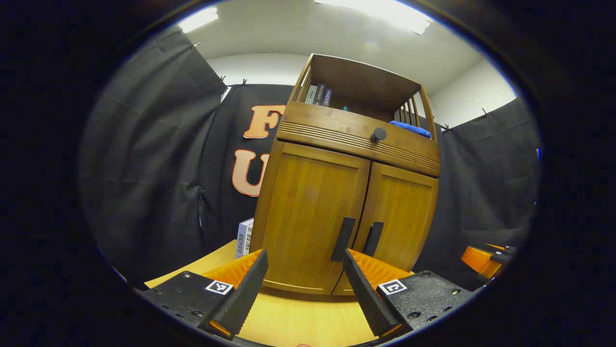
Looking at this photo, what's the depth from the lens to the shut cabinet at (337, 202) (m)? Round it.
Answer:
Roughly 0.40m.
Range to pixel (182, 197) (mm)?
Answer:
The depth is 717mm.
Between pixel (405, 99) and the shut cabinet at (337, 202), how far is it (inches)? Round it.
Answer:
Best guess: 33in.
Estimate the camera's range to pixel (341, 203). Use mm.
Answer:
I'd estimate 401mm.
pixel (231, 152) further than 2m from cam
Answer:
No.
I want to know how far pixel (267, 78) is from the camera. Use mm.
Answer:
1277mm from the camera.
